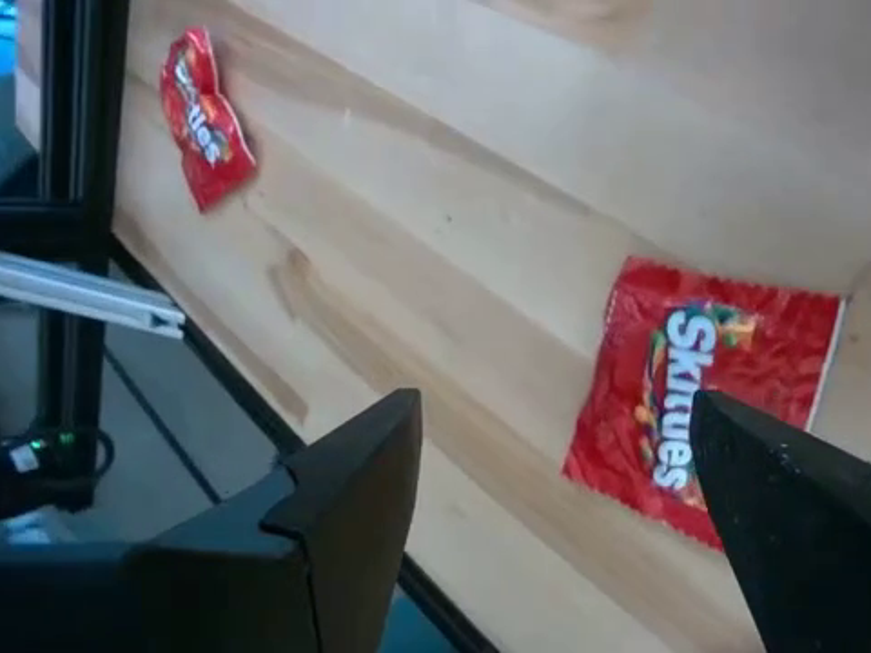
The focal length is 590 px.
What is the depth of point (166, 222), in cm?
37.1
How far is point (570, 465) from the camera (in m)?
0.212
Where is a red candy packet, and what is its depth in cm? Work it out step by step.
Location: (218, 162)
Edge pixels: (174, 45), (229, 193)
Size in pixels = sqrt((229 - 174)**2 + (193 - 45)**2) = 158 px
True size ~ 8.2 cm
Depth = focal length * true size / size in pixels = 590 * 8.2 / 158 = 30.6 cm
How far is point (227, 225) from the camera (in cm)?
32.8
